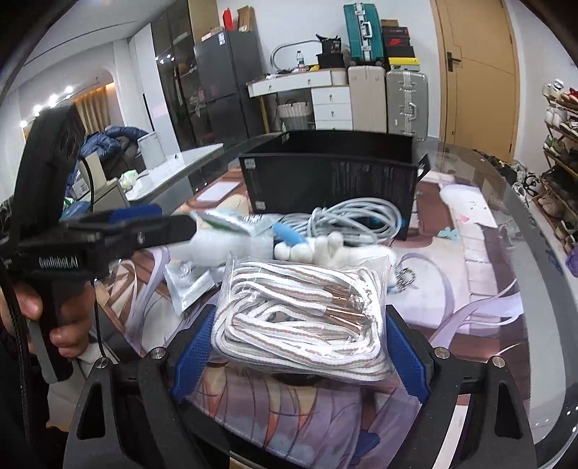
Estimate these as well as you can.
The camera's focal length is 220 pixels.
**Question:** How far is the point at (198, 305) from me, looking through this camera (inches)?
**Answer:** 6.5 in

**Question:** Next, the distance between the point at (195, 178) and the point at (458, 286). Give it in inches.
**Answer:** 19.3 in

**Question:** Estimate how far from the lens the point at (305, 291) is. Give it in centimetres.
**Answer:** 11.0 cm

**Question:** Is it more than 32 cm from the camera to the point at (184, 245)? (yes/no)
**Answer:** No

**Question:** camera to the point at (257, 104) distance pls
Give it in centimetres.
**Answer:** 196.2 cm

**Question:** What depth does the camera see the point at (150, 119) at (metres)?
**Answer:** 2.311 m

